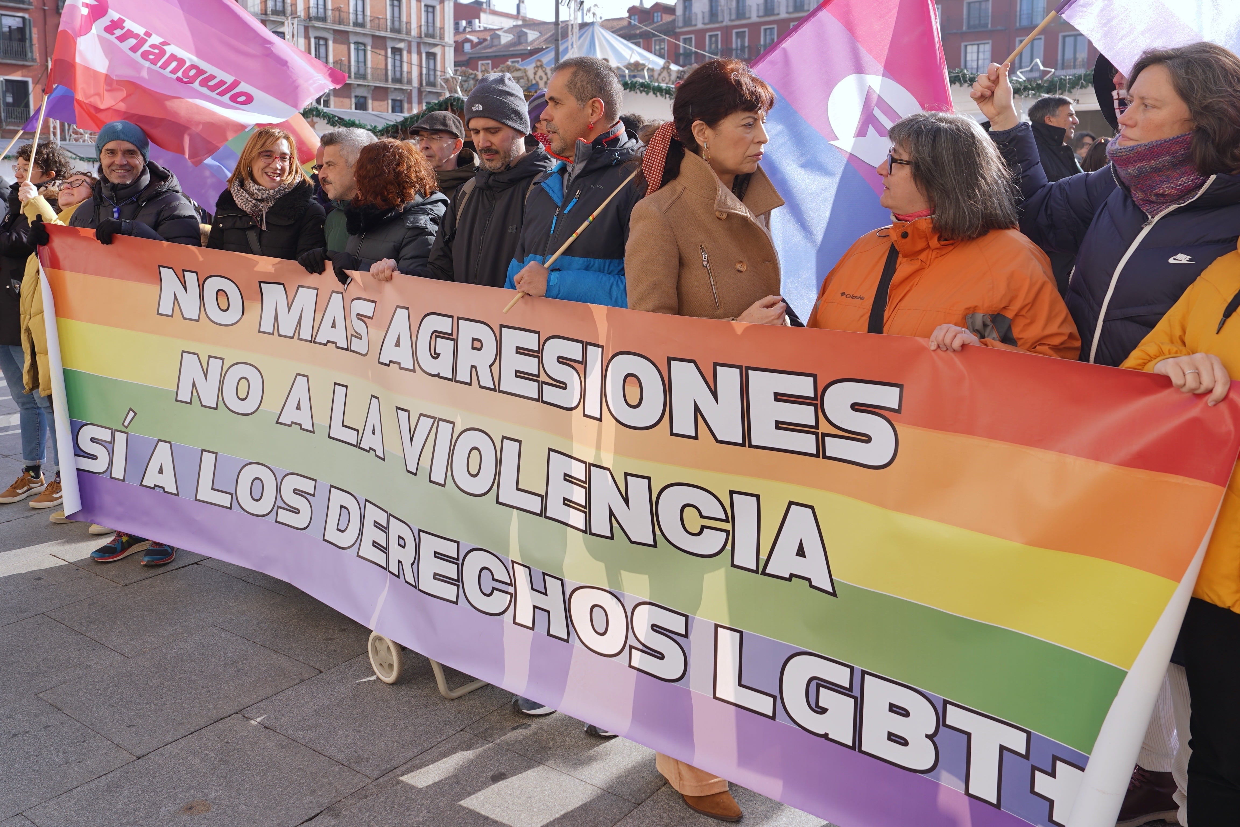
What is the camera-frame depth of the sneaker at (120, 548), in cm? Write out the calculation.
Edges: (92, 559), (143, 537)
Real size across the view ≈ 26.0 cm
Apparent size = √((143 - 92)² + (559 - 537)²) = 56 px
Focal length ≈ 960 px
Distance from the camera = focal length · real size / apparent size = 960 · 26.0 / 56 = 445.7 cm
